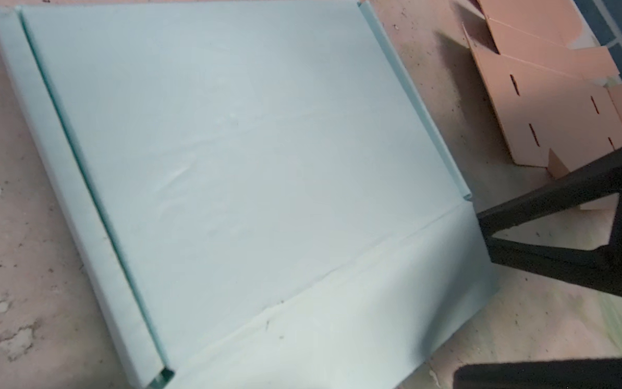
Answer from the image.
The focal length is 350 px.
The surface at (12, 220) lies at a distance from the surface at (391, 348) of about 13.7cm.
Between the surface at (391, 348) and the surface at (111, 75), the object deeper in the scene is the surface at (391, 348).
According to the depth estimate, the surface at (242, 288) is 9.6cm from the camera.
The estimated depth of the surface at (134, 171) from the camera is 9.2cm.
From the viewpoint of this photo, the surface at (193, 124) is 11.0cm away.
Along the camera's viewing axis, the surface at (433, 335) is 13.9cm out.
